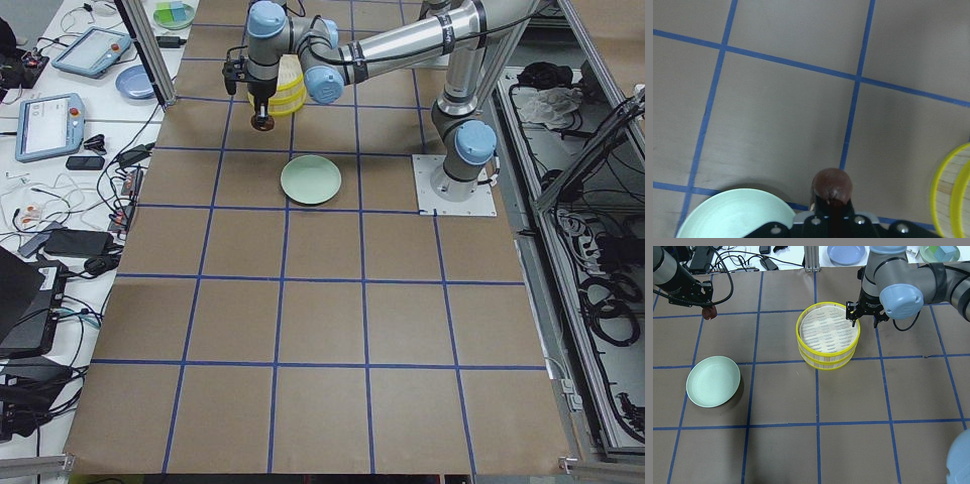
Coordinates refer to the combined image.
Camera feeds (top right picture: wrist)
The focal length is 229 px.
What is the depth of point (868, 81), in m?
0.419
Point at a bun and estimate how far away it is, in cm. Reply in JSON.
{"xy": [831, 184], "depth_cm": 15.5}
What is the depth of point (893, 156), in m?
0.418
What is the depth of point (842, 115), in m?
0.410
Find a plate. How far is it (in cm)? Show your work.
Pixel: (734, 213)
Endpoints: (690, 213), (794, 213)
Apparent span = 794 - 690 = 104 px
Actual span: about 15.7 cm
Distance = focal length * actual span / apparent span = 229 * 15.7 / 104 = 34.6 cm
